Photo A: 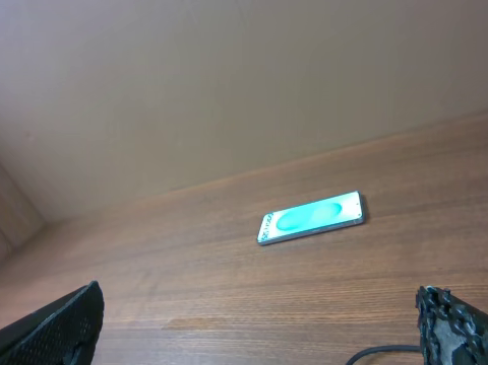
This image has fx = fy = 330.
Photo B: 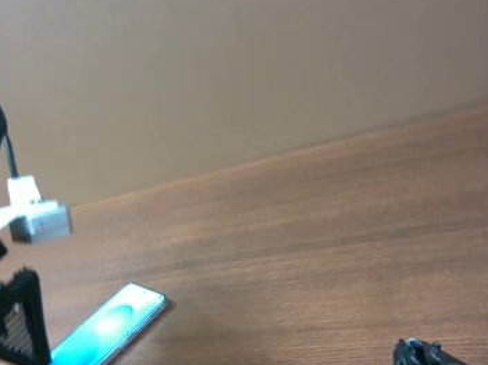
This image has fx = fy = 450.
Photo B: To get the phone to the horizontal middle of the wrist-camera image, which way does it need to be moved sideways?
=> right
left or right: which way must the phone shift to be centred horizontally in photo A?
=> left
